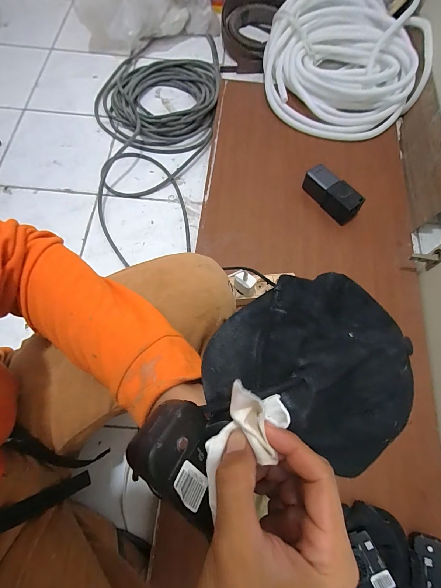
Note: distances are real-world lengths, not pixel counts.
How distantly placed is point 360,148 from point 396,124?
0.596 ft

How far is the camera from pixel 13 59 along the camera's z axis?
114.2 centimetres

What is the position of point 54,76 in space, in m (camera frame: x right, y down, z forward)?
(-0.573, -0.739, 1.085)

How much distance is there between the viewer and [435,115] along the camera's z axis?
2.541 ft

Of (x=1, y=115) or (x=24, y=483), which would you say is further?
(x=1, y=115)

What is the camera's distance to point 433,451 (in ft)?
1.656

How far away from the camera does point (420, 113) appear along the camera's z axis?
825 mm

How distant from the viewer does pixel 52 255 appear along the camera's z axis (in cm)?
28.4

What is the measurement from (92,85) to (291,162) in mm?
768

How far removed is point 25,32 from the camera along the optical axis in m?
1.188

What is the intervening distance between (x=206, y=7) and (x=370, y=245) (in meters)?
1.026

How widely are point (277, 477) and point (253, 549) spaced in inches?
2.52

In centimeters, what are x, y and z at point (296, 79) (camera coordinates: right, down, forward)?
(22.6, -60.7, 87.1)

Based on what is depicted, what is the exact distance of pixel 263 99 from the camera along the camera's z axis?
0.898m

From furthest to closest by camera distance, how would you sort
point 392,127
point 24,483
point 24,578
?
point 392,127 → point 24,483 → point 24,578

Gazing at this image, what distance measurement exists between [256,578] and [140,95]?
1215 millimetres

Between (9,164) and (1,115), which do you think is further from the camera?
(1,115)

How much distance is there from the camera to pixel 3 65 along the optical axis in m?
1.113

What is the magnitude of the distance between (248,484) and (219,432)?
0.037 m

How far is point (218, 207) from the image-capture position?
29.83 inches

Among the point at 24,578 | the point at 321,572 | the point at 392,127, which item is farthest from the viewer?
the point at 392,127

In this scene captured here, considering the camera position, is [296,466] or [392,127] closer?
[296,466]

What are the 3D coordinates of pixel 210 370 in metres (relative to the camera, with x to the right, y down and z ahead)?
(-0.006, 0.054, 0.181)
